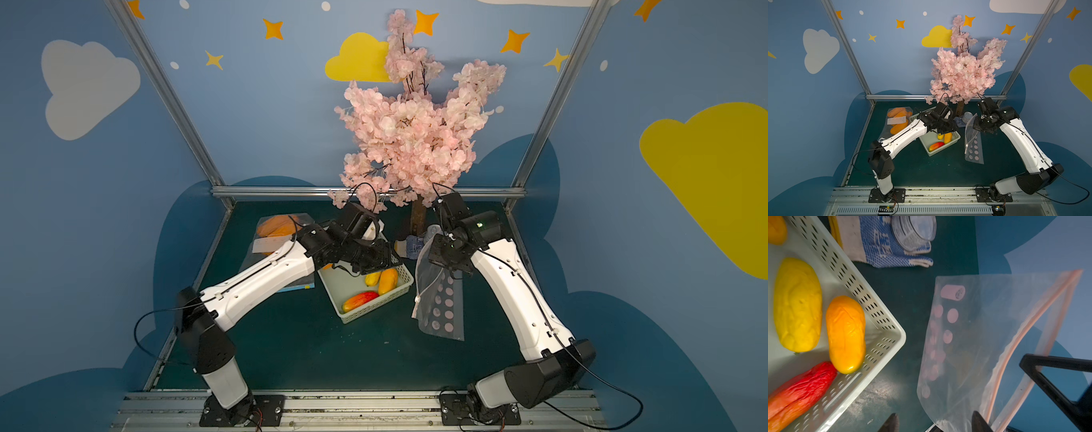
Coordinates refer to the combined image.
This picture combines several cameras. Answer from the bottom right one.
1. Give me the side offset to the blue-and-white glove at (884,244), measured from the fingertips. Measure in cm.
left by 10.2
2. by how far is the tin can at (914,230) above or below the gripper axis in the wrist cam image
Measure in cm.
up by 14.9
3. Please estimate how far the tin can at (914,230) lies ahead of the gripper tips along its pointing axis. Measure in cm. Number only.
23.7
